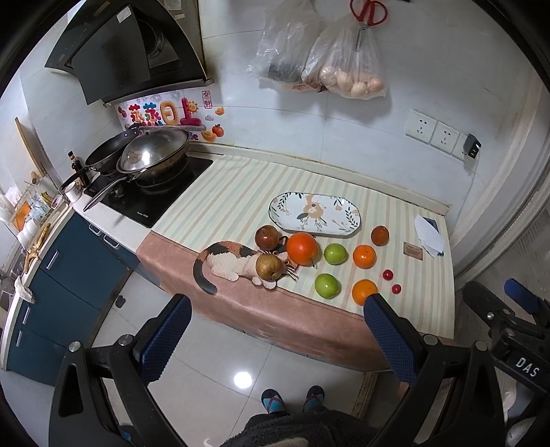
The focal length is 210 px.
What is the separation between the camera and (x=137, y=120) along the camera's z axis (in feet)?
2.873

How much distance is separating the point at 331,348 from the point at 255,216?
1.420 feet

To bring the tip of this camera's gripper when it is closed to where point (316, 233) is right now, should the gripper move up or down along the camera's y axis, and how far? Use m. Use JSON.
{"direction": "up", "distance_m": 0.035}

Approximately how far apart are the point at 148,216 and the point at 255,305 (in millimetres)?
497

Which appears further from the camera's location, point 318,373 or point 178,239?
point 318,373

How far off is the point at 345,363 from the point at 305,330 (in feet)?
0.857

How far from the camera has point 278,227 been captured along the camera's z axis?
1.998ft

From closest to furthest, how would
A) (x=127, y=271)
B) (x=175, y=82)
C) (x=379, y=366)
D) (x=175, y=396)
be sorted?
1. (x=379, y=366)
2. (x=175, y=82)
3. (x=175, y=396)
4. (x=127, y=271)

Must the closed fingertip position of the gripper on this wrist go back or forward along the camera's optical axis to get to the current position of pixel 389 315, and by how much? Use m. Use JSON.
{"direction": "back", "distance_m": 0.042}

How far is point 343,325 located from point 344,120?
59.0 centimetres

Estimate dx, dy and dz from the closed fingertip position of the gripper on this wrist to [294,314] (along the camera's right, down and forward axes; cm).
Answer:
(4.1, 14.9, 32.3)

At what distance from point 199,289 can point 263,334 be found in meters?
0.229

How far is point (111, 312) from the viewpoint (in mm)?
1127

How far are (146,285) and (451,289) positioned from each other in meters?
1.706

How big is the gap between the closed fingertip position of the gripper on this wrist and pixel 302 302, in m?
0.369

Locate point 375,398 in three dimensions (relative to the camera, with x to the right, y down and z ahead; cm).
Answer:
(56.0, 93.2, 81.8)

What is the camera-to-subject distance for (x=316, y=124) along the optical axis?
0.630m

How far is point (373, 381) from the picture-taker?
2.890 ft

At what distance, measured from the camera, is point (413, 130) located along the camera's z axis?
1.616ft

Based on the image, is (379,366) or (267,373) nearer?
(379,366)

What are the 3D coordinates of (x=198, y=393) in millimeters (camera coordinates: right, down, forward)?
(-444, 906, 877)

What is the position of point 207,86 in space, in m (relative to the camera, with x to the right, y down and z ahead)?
(-0.264, -0.560, 0.631)

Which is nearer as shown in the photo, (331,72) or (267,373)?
(331,72)

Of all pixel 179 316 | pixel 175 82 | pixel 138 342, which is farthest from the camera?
pixel 175 82

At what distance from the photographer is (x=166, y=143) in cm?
64.3

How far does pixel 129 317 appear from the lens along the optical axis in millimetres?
1128

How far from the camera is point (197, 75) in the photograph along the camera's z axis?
519 millimetres
